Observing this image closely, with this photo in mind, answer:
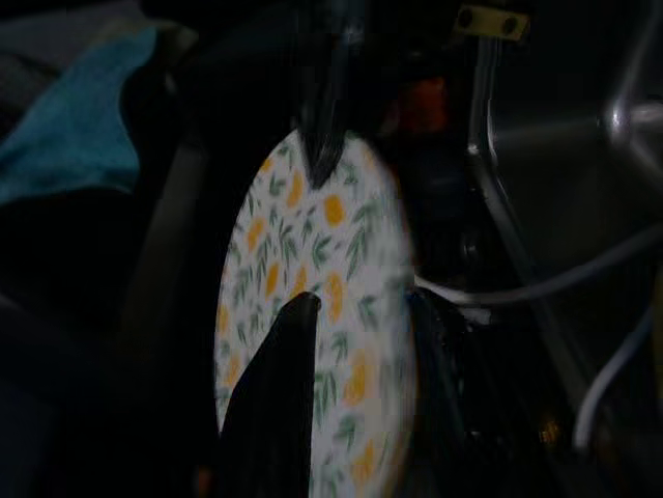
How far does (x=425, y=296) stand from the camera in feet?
0.31

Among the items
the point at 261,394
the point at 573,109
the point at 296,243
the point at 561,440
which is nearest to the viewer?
the point at 261,394

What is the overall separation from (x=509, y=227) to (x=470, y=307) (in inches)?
5.03

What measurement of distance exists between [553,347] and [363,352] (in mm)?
401

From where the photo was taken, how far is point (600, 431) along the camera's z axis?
398mm

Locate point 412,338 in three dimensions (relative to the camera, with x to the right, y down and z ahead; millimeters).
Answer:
(18, 21, 98)

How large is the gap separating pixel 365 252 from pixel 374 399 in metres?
0.05

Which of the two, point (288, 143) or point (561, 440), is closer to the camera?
point (288, 143)

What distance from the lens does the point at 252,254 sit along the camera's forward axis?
248mm

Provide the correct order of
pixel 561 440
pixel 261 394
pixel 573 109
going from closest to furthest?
1. pixel 261 394
2. pixel 561 440
3. pixel 573 109

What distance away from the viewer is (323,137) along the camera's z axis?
172 mm

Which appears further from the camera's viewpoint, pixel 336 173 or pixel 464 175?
pixel 464 175

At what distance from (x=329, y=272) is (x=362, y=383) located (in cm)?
4.7

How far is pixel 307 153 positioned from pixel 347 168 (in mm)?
29

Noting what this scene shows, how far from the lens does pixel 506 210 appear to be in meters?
0.59

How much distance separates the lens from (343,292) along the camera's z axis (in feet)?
0.53

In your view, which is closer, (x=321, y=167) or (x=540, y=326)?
(x=321, y=167)

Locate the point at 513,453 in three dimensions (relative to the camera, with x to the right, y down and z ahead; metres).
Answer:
(0.027, 0.031, 0.063)

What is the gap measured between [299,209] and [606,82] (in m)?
0.59

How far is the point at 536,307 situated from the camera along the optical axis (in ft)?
1.63

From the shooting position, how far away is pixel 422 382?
0.262 feet

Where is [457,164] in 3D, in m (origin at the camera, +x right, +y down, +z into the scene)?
(0.217, -0.146, 0.738)

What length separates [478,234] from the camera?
64.5 cm
